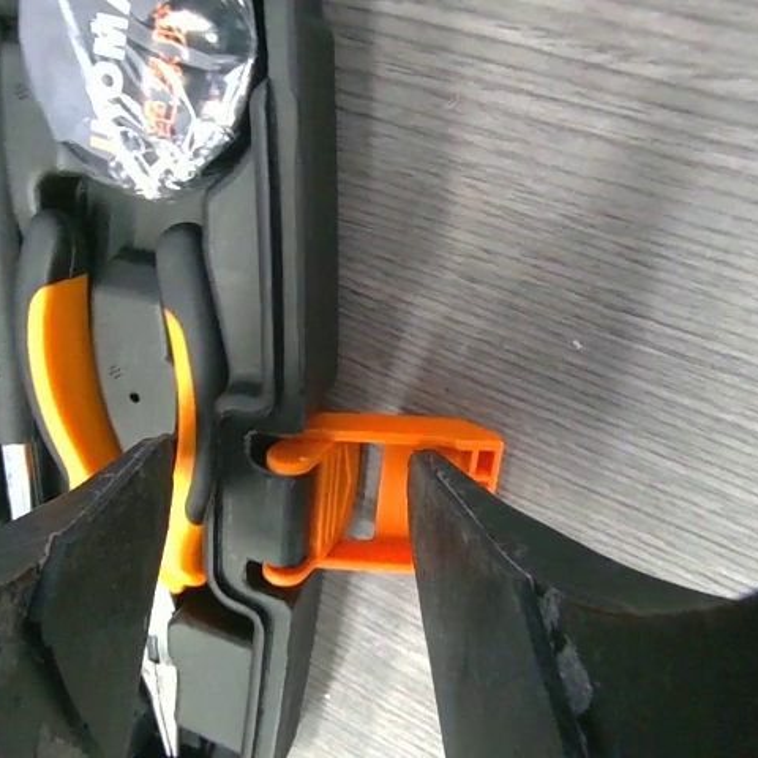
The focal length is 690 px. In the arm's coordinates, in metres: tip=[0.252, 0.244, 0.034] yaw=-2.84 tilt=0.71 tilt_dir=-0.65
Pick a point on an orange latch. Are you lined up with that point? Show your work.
Orange latch: at (386, 491)
Going straight down, the gripper lands at: (286, 458)
Offset right in the image ≈ 0.017 m
Offset up in the image ≈ -0.013 m
Image right, in the arm's axes = (cos(yaw), sin(yaw)) = (cos(-2.84), sin(-2.84)) = (-0.955, -0.297)
Image up, in the arm's axes = (-sin(yaw), cos(yaw)) = (0.297, -0.955)
Move = offset right * image right + offset up * image up = 0.017 * (-0.955, -0.297) + (-0.013) * (0.297, -0.955) = (-0.020, 0.007) m
Target = tip + move = (0.252, 0.244) + (-0.020, 0.007) = (0.232, 0.251) m
Distance to move = sqrt((-0.020)^2 + 0.007^2) = 0.021 m
Lined up (within 0.02 m)? 0.021 >= 0.02, so no
